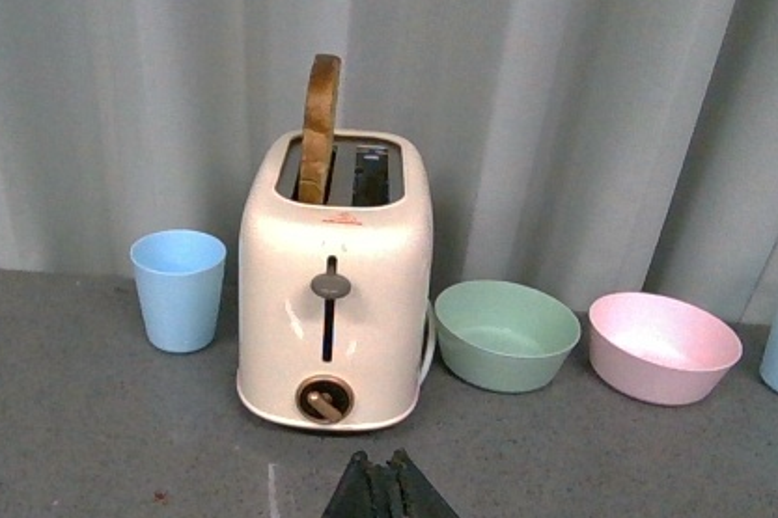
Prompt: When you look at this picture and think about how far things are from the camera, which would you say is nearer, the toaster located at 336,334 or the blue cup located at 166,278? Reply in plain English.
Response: It looks like the toaster is nearer.

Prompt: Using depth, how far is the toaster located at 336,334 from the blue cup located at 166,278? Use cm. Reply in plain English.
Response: Straight line: 17.2 cm.

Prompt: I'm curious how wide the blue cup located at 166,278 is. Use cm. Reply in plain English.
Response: Probably around 6.7 cm.

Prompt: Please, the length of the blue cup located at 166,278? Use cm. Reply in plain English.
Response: That's around 10.9 cm.

